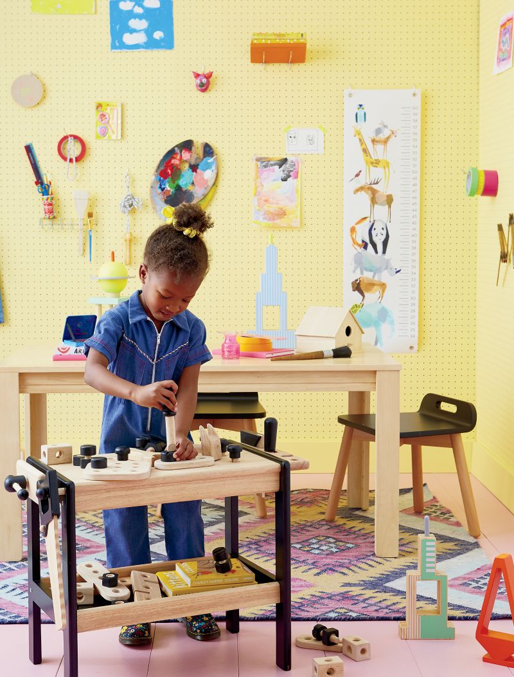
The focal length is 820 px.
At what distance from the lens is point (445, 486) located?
398cm

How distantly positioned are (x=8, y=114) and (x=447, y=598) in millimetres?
3089

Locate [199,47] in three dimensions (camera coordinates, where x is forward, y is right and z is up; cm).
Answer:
(408, -29, 144)

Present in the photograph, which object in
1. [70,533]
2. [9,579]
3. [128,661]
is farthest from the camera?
[9,579]

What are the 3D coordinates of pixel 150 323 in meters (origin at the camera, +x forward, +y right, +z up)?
(2.29, -0.30, 0.04)

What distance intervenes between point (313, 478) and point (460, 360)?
3.21 ft

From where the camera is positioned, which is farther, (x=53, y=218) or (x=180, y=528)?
(x=53, y=218)

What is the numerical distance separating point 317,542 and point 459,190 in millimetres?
2016

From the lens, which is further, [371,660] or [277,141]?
[277,141]

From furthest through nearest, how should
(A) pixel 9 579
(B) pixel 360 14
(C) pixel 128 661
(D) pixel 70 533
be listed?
(B) pixel 360 14 > (A) pixel 9 579 > (C) pixel 128 661 > (D) pixel 70 533

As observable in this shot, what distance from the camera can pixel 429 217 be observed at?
419cm

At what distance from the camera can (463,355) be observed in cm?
425

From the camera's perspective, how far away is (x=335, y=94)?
4.12m

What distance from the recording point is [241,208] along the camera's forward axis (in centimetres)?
417

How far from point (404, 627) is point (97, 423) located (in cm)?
232

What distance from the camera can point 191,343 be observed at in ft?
7.76

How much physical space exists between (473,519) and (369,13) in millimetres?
2499

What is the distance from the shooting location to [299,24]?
13.4ft

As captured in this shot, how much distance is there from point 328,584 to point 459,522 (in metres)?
0.92

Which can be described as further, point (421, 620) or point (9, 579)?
point (9, 579)

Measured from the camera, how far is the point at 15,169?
4.13 m

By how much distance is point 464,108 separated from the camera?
4.14 metres

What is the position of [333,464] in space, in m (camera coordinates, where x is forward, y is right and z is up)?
(4.25, 0.39, -0.65)
